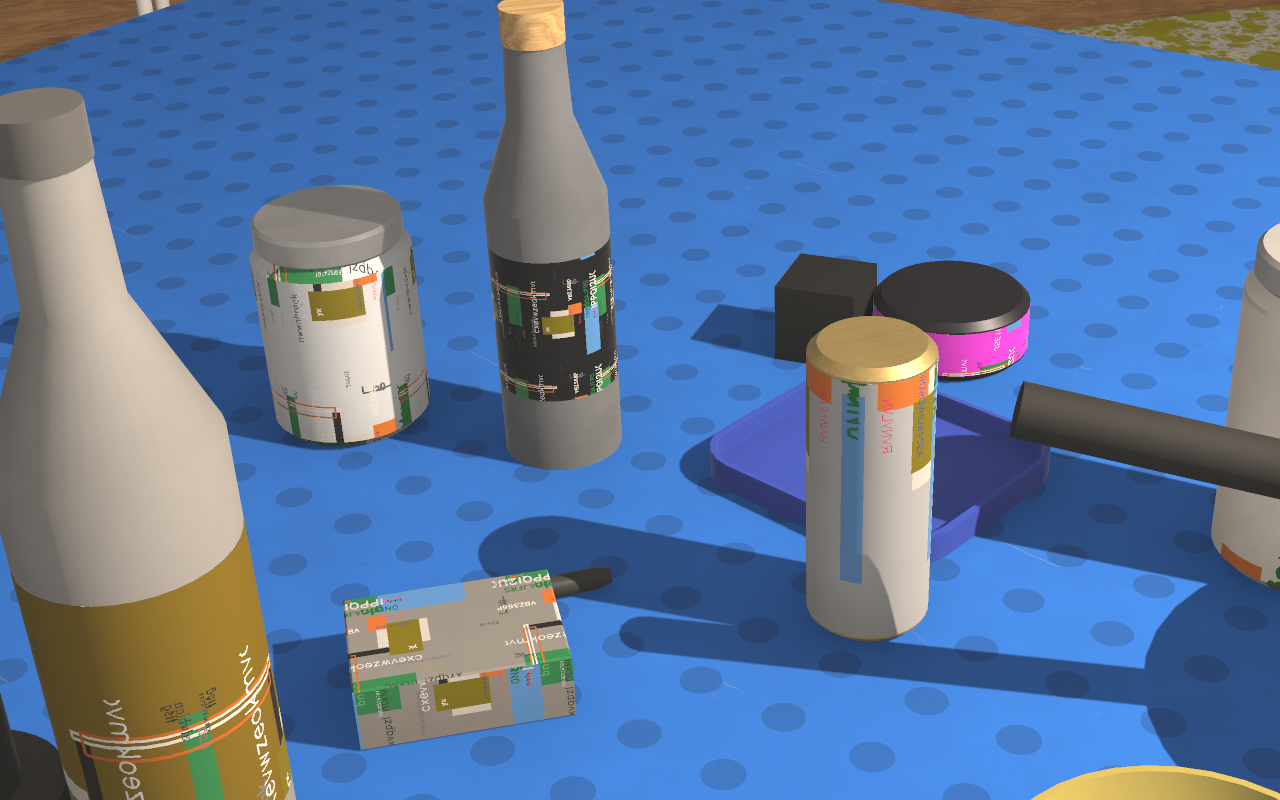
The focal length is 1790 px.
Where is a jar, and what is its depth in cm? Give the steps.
Position in the image: (339, 314)
Endpoints: (321, 186), (358, 444)
Size in pixels = √((358 − 321)² + (444 − 186)²) = 261 px
Real size ≈ 13.5 cm
Depth = focal length × real size / size in pixels = 1790 × 13.5 / 261 = 92.6 cm
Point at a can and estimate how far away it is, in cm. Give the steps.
Position in the image: (869, 475)
Endpoints: (872, 316), (872, 640)
Size in pixels = 640 − 316 = 324 px
Real size ≈ 13.9 cm
Depth = focal length × real size / size in pixels = 1790 × 13.9 / 324 = 76.8 cm
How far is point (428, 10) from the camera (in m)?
1.58
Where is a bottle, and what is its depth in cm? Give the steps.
Position in the image: (550, 257)
Endpoints: (487, 238), (609, 230)
Size in pixels = √((609 − 487)² + (238 − 230)²) = 122 px
Real size ≈ 5.8 cm
Depth = focal length × real size / size in pixels = 1790 × 5.8 / 122 = 85.1 cm
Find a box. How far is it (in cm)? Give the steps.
Position in the image: (457, 659)
Endpoints: (350, 675), (567, 642)
Size in pixels = √((567 − 350)² + (675 − 642)²) = 219 px
Real size ≈ 8.8 cm
Depth = focal length × real size / size in pixels = 1790 × 8.8 / 219 = 71.9 cm
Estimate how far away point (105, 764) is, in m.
0.59
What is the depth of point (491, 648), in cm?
72.8
